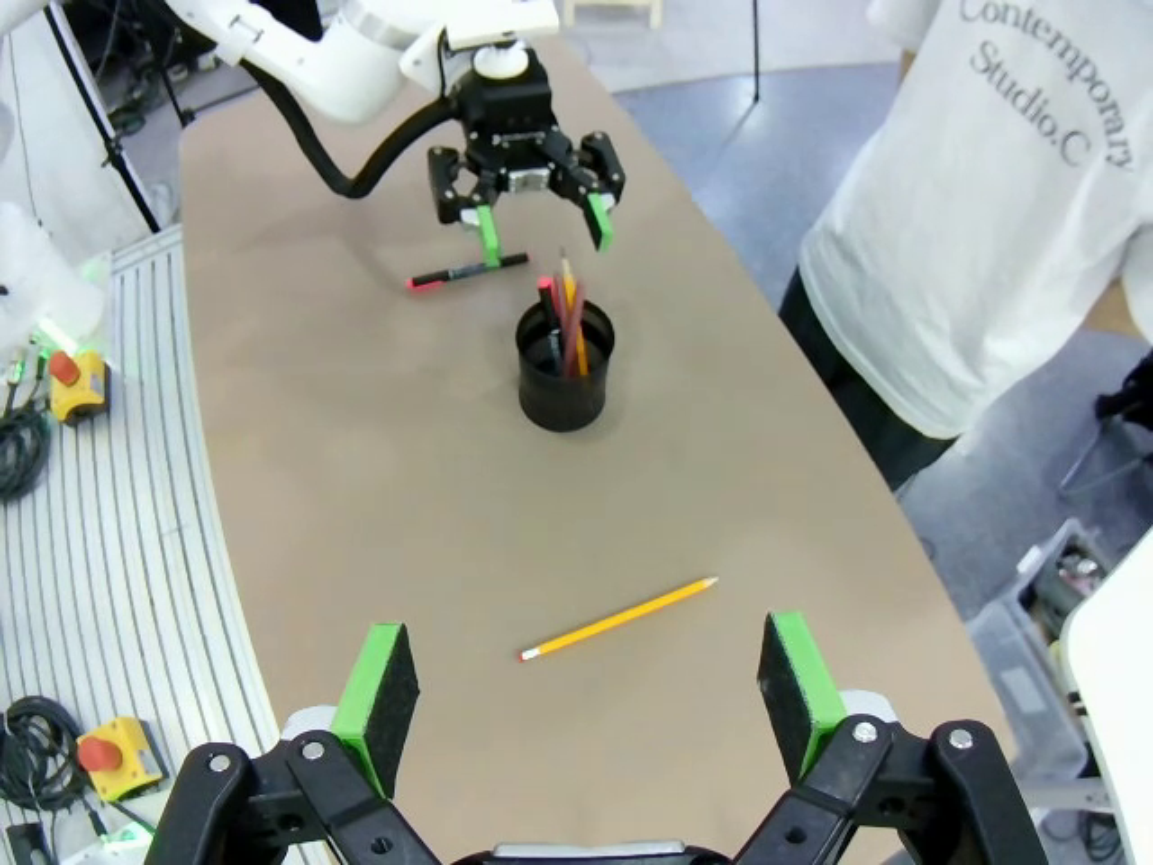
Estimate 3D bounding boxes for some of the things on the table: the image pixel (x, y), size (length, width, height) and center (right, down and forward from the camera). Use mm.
black pen holder: [555, 402]; [83, 83, 92]; [-11, -52, 579] mm

